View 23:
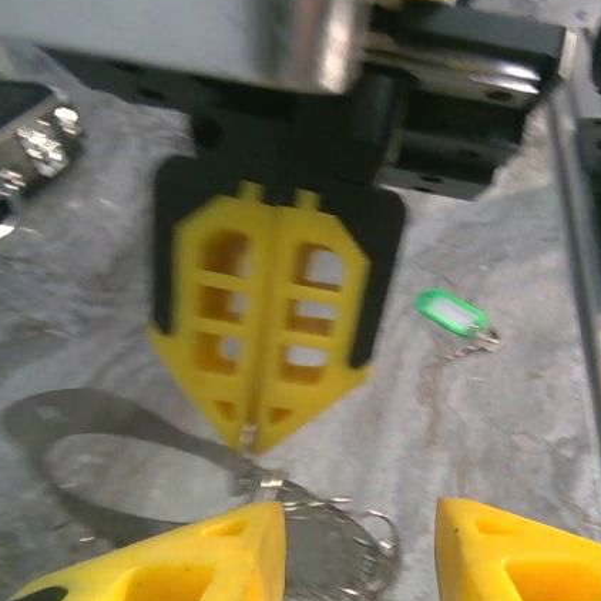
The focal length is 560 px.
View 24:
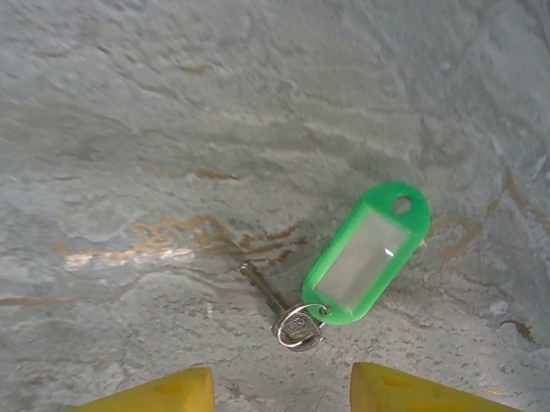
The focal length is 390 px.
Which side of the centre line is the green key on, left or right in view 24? Right
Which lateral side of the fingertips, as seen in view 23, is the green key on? Right
